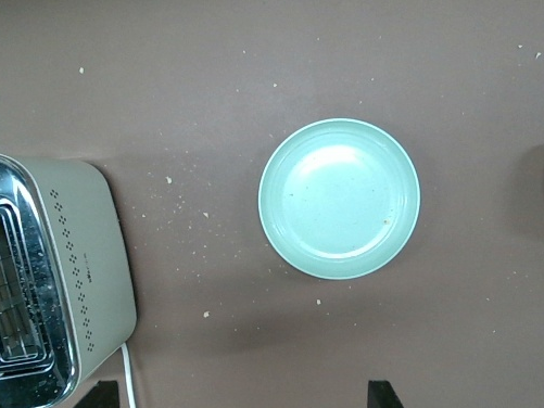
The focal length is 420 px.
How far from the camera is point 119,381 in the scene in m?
0.571

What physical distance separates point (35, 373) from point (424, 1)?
1.963ft

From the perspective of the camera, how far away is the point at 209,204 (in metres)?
0.554

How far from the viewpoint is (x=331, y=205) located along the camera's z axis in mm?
543

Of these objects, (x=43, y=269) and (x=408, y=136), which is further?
(x=408, y=136)

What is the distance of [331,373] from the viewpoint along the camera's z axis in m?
0.562

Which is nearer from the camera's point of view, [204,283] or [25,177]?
[25,177]

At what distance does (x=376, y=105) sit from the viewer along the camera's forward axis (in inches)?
21.23

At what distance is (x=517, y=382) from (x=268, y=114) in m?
0.491

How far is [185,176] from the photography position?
0.553m

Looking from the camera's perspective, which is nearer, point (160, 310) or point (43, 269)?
point (43, 269)

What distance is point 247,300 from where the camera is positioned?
56.0 centimetres

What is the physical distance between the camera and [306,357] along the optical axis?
56.2 centimetres

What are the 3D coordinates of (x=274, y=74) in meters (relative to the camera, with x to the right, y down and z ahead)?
(0.003, -0.163, 0.542)

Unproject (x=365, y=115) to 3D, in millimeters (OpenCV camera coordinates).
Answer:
(118, -111, 541)

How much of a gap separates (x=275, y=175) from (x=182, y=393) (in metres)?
0.329

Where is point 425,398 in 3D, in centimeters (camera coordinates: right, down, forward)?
(21.1, 26.8, 55.9)

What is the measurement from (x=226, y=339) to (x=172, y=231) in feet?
0.537

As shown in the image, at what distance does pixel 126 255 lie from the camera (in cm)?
54.9

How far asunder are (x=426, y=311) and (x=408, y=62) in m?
0.323

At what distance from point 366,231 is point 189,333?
0.275 m
